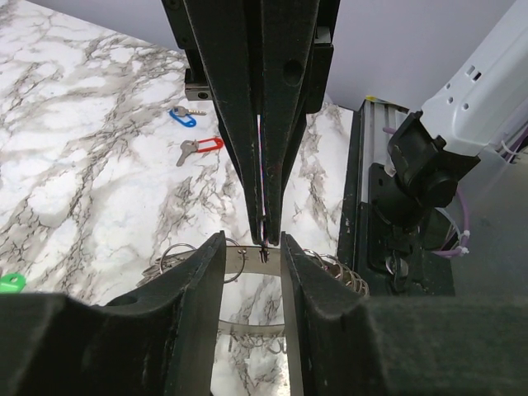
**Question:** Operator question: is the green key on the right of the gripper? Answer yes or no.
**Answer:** No

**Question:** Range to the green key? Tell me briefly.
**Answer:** Somewhere near 11.6 inches.

